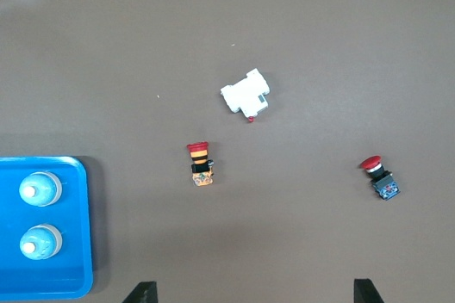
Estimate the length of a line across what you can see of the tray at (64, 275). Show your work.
Physical span ≈ 26.1 cm
Opposite edges: (46, 157), (46, 299)
Apparent span = 299 − 157 = 142 px
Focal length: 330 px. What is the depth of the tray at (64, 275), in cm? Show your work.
Distance from the camera = focal length × physical span ÷ apparent span = 330 × 26.1 ÷ 142 = 60.7 cm
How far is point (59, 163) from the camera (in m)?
0.58
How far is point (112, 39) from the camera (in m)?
0.60
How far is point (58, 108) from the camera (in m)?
0.61
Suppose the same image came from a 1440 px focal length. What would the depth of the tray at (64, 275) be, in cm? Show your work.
Distance from the camera = focal length × physical span ÷ apparent span = 1440 × 26.1 ÷ 142 = 264.7 cm
